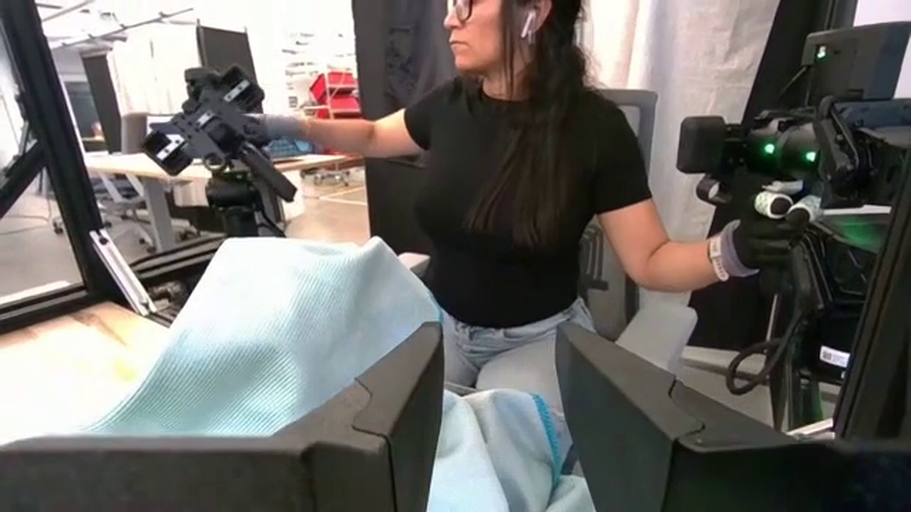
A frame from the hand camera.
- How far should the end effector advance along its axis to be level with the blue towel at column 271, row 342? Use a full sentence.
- The approach depth from the fingertips to the blue towel at column 271, row 342 is about 0.05 metres.
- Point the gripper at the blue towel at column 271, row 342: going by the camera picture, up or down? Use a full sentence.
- Pointing the TCP at the blue towel at column 271, row 342 means moving it in the image down.
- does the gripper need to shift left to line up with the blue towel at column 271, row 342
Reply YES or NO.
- YES.
